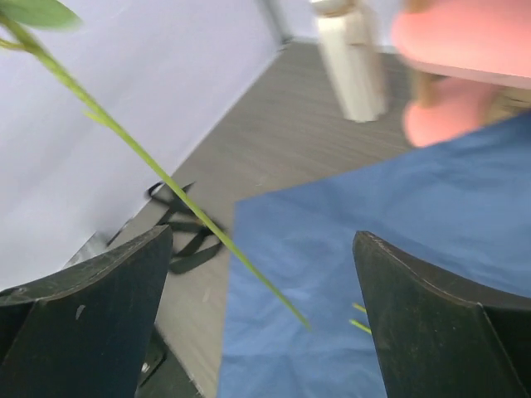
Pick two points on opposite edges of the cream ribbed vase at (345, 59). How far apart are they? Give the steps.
True size ≈ 8.3 cm
Opposite edges: (324, 64), (377, 53)
Size in the image = √((377 - 324)² + (64 - 53)²) = 54 px
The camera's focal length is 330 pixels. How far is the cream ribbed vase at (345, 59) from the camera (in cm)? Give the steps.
Distance = focal length · true size / size in the image = 330 · 8.3 / 54 = 50.7 cm
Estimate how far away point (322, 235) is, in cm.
51.2
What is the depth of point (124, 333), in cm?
10.3
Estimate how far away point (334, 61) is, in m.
0.505
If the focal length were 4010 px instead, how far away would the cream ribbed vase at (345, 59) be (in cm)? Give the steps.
Distance = focal length · true size / size in the image = 4010 · 8.3 / 54 = 616.4 cm
